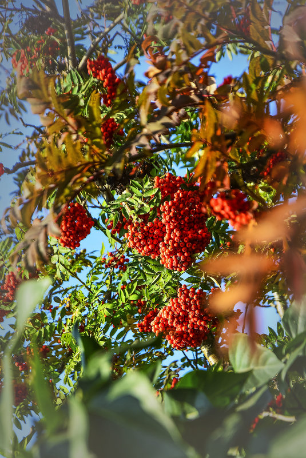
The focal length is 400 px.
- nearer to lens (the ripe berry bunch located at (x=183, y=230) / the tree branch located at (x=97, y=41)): ripe berry bunch
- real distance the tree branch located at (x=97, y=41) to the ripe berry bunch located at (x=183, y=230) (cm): 47.4
